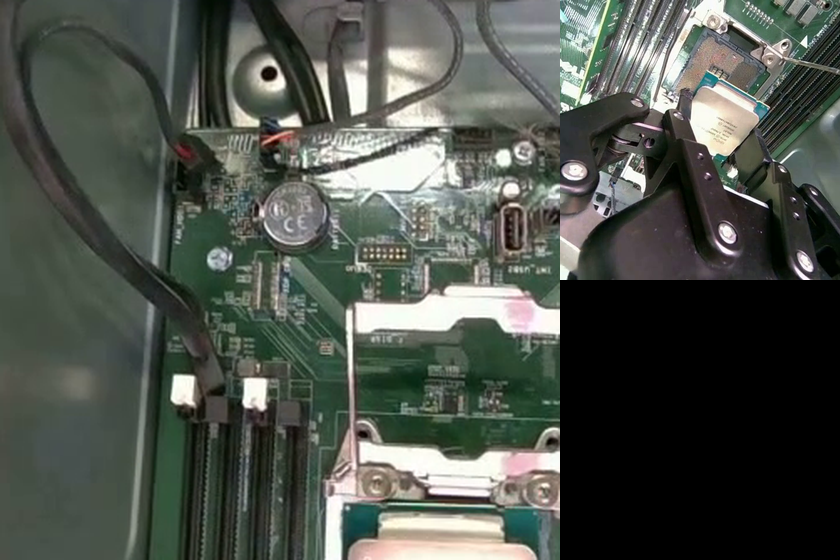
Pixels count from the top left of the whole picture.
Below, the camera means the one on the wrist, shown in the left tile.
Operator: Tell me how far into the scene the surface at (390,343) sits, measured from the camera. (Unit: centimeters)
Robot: 19.9 cm
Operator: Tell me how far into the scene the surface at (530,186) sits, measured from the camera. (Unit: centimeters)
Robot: 19.8 cm
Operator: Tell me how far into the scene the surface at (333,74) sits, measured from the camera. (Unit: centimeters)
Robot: 22.9 cm
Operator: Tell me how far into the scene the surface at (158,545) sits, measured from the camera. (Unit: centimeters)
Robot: 20.1 cm
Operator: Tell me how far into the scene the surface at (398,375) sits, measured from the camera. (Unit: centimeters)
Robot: 19.8 cm
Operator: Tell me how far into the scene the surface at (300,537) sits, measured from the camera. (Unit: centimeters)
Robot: 19.4 cm
